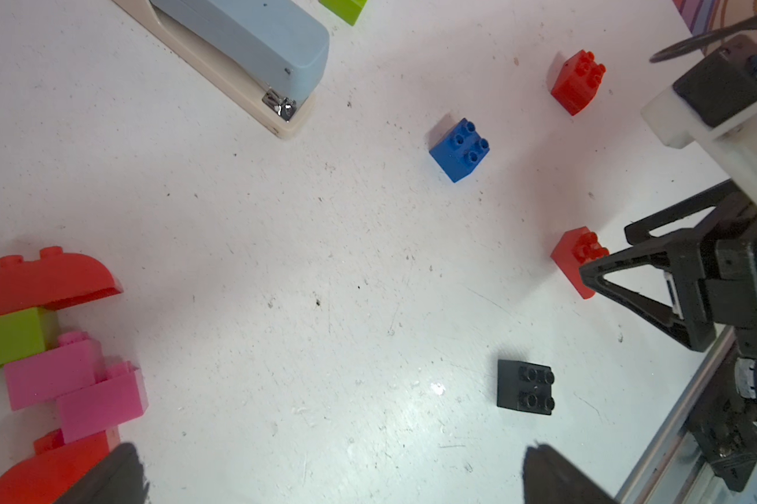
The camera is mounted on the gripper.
Homework: in the wrist camera image, how far above or below the gripper axis is the stapler at 242,33? Report lengths in inches. Answer: up 3.5
Determine the left-right offset of the stapler at 242,33 from the fingertips. Report lengths in inches. Answer: left 1.7
How far forward must the end effector still travel before its fingertips draw level with the stapler at 242,33? Report lengths in inches. Answer: 6.7
